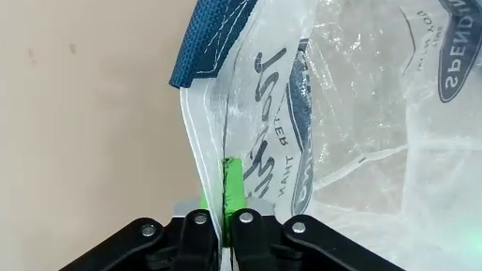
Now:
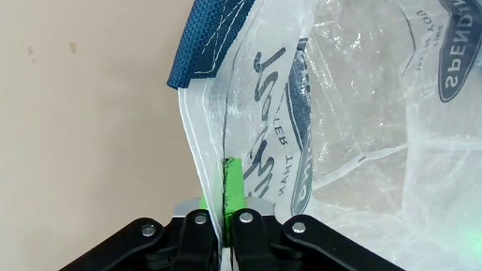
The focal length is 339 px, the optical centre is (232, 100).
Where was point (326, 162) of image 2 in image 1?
[326, 163]
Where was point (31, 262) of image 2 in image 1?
[30, 262]
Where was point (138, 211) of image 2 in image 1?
[138, 212]
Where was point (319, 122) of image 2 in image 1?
[319, 123]
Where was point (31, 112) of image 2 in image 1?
[30, 113]
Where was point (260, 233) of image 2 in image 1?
on the gripper
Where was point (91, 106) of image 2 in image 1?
[90, 107]
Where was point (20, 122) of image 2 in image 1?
[19, 123]
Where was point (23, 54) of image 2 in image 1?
[23, 55]
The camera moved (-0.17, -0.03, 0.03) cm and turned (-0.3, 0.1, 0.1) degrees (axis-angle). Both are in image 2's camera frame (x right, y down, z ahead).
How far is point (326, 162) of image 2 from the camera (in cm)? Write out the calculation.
In image 1: (326, 163)
Lens distortion: small
With the camera's turn undone = (326, 163) rotated by (0.3, -0.1, -0.1) degrees = (325, 161)
Shift in x = 325 - 326 = -1 px, too small to triangulate
Depth ≈ 37.8 cm
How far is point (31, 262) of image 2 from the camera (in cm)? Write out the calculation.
In image 1: (30, 262)
Lens distortion: too large to triangulate
Depth ≈ 36.9 cm
